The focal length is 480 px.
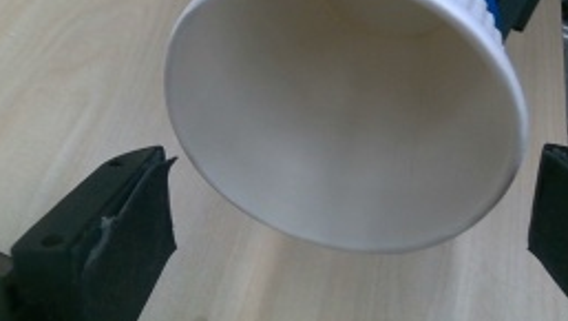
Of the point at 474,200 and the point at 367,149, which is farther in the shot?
the point at 367,149

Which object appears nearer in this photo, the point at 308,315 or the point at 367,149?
the point at 367,149

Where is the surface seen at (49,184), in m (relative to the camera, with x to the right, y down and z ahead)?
(-0.095, 0.010, 0.200)

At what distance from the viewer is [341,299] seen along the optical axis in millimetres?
194

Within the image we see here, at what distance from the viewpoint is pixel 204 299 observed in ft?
0.616

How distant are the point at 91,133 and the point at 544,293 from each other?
20.8 centimetres

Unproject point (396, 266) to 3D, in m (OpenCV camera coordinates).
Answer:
(0.048, 0.045, 0.202)

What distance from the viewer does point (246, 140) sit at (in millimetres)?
126

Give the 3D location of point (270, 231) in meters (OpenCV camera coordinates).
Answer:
(-0.005, 0.029, 0.203)

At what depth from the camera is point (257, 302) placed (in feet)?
0.622

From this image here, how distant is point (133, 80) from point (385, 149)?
14.1 centimetres

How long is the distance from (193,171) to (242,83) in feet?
0.303

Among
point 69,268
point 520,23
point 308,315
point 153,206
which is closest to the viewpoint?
point 69,268

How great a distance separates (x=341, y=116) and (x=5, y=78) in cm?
16.4

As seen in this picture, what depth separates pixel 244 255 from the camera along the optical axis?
197 millimetres

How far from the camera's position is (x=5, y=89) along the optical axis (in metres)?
0.216

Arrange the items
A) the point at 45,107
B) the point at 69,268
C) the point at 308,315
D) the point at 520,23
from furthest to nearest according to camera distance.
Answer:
the point at 45,107
the point at 308,315
the point at 520,23
the point at 69,268

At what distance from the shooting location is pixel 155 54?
235 mm

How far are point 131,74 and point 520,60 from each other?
211 mm

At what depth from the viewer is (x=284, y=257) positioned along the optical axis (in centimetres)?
19.9

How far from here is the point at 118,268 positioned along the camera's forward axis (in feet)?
0.257

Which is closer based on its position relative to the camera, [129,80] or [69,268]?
[69,268]

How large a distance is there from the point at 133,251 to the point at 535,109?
23.8cm
